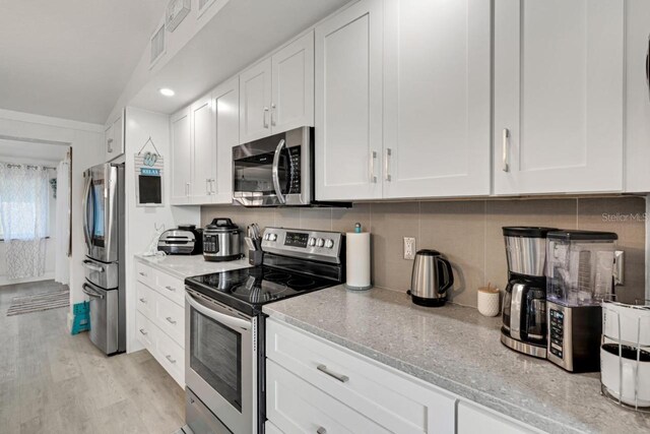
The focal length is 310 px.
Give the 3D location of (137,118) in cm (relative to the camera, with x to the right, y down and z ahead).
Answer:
(-176, -92, 292)

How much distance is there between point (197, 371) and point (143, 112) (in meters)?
2.42

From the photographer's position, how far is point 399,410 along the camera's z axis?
893mm

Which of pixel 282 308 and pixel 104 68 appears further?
pixel 104 68

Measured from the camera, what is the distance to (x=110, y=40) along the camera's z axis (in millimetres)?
2531

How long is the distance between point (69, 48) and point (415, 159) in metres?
3.06

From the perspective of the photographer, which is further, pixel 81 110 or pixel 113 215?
pixel 81 110

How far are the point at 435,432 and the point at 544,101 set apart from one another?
0.95 metres

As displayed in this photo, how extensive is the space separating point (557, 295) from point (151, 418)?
93.8 inches

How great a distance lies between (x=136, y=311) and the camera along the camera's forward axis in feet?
9.62

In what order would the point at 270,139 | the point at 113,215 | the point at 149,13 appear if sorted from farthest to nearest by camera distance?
the point at 113,215
the point at 149,13
the point at 270,139

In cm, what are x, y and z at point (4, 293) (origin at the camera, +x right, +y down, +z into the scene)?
(-522, 124, 509)

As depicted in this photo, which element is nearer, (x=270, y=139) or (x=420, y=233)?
(x=420, y=233)

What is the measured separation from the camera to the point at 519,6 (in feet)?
3.02

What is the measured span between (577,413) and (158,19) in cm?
307

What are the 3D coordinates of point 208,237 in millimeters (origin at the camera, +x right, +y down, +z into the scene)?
(-954, 167, 2559)

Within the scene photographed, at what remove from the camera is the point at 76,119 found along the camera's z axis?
11.7 ft

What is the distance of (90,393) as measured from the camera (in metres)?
2.30

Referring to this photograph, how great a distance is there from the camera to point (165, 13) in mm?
2213

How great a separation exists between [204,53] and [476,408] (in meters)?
2.16

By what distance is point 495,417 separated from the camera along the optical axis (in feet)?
2.36

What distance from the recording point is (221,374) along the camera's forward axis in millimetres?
1606

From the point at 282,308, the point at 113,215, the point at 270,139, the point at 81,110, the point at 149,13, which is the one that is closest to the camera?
the point at 282,308
